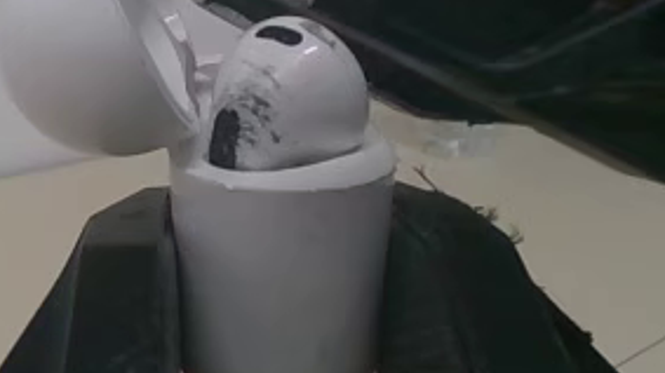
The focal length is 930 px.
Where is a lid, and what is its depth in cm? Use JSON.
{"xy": [74, 36], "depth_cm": 7.3}
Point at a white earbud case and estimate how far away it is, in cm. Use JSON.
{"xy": [278, 336], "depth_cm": 7.9}
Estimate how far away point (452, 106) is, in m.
0.078
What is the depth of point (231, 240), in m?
0.077
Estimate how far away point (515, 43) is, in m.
0.072
